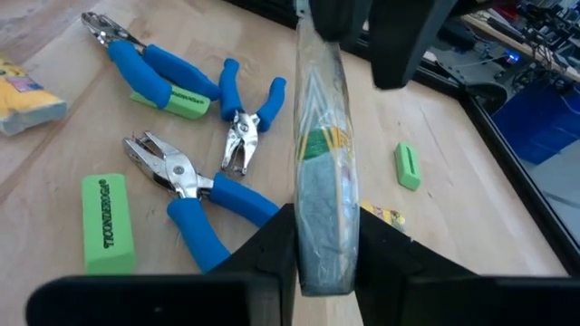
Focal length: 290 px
What depth would a depth sensor at the camera report for the surface at (106, 69)? (in cm) Answer in JSON.

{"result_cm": 23.8}

Q: distance between the surface at (524, 42) and the surface at (527, 110)? (in cm) Answer in JSON.

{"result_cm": 84.2}

Tell me how far into the scene the surface at (529, 160) sits, measured from the camera. (in cm) Answer in JSON.

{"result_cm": 278.1}

